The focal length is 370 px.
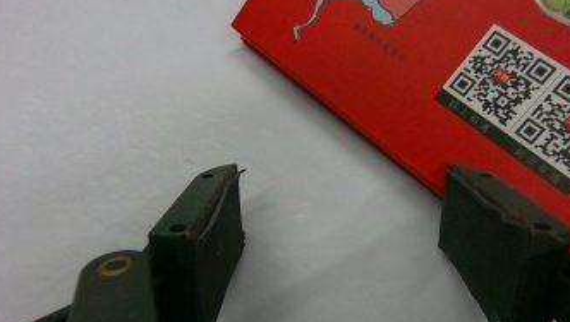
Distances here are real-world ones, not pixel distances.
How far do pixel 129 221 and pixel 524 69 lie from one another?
0.369ft

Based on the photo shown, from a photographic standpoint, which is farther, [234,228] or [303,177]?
[303,177]

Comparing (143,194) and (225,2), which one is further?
(225,2)

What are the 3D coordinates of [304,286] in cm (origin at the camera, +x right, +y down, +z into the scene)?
(0.5, 3.4, 10.0)

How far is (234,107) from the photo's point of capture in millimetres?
129

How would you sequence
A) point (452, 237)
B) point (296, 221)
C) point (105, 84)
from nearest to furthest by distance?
point (452, 237) → point (296, 221) → point (105, 84)

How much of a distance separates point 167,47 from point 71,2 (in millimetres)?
48

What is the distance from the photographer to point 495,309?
70 mm

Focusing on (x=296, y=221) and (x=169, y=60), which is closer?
(x=296, y=221)

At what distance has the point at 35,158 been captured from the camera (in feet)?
0.401

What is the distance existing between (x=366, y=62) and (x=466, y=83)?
2.7cm

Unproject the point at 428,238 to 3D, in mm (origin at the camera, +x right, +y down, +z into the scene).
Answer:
(42, 23, 105)

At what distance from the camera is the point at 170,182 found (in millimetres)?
116

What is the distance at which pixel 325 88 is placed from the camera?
0.109 m

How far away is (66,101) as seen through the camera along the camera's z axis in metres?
0.132

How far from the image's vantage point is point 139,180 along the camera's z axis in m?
0.117

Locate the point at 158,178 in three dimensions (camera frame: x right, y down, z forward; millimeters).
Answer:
(-38, 6, 117)

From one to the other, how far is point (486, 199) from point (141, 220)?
9.1 centimetres

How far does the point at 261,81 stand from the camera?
0.440 feet

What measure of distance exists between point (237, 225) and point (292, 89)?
0.193 feet

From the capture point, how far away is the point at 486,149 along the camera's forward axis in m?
0.089

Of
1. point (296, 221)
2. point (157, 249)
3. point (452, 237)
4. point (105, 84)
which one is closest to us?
point (157, 249)

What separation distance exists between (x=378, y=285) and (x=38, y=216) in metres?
0.099
